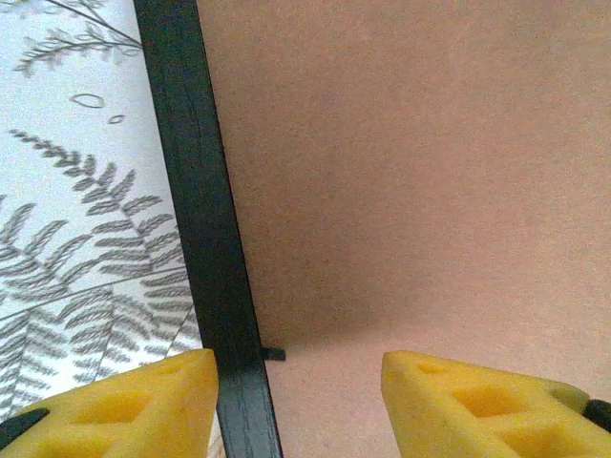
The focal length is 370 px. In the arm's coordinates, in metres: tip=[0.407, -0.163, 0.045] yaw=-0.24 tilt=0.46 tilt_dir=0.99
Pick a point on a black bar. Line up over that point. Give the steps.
Black bar: pixel (170, 31)
Spot straight below the gripper: (301, 333)
Error right in the picture ≈ -0.038 m
Error up in the picture ≈ 0.092 m
Picture right, in the arm's axes = (cos(yaw), sin(yaw)) = (cos(-0.24), sin(-0.24)) = (0.971, -0.238)
Picture up, in the arm's axes = (-sin(yaw), cos(yaw)) = (0.238, 0.971)
Move = error right * picture right + error up * picture up = -0.038 * (0.971, -0.238) + 0.092 * (0.238, 0.971) = (-0.015, 0.098) m
Goal = tip + move = (0.407, -0.163) + (-0.015, 0.098) = (0.392, -0.065) m
Length of the move = sqrt((-0.015)^2 + 0.098^2) = 0.099 m
Lined up before the move (within 0.02 m)? 0.099 >= 0.02, so no
